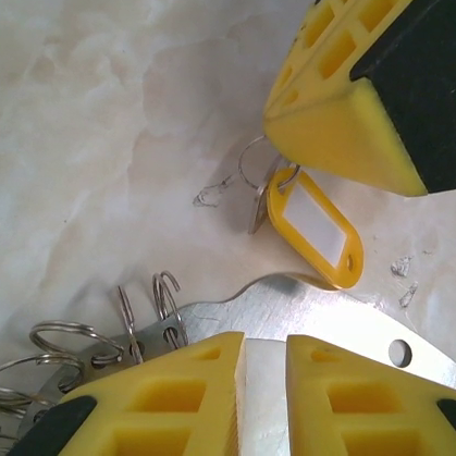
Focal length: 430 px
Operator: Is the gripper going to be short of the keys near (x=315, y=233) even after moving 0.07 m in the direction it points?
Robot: No
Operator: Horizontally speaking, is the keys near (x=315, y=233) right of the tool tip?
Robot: Yes
